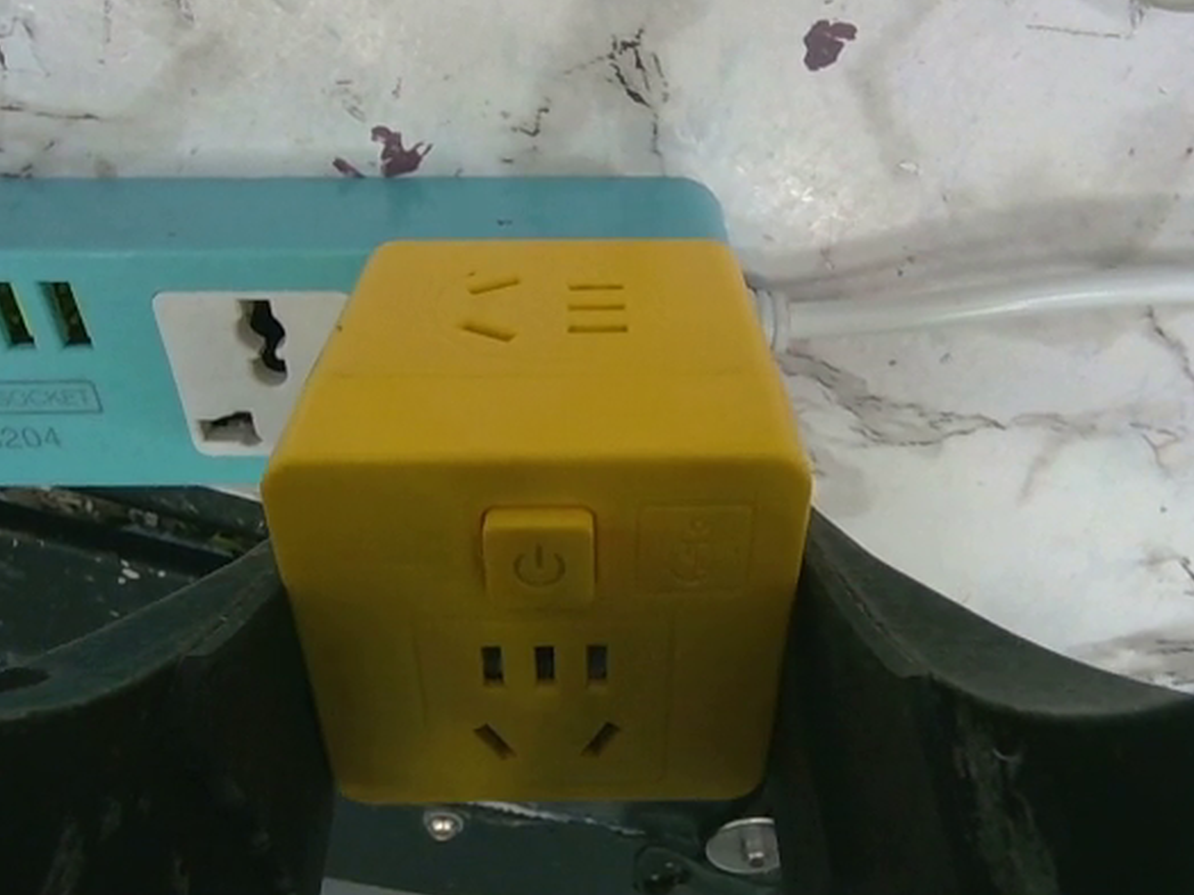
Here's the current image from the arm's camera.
Q: To tow the yellow cube adapter farther from the teal power strip, which way should the robot drag it, right or left?
A: right
Q: To centre the teal power strip in a zoomed-in view, which direction should the view window pan, left or right?
A: left
Q: Comparing closeness to the camera, which of these claims is accurate: the teal power strip is nearer or the yellow cube adapter is nearer?
A: the yellow cube adapter is nearer
Q: If a loop walks image rows from top to bottom, which of the yellow cube adapter or the teal power strip does it hit last?
A: the yellow cube adapter
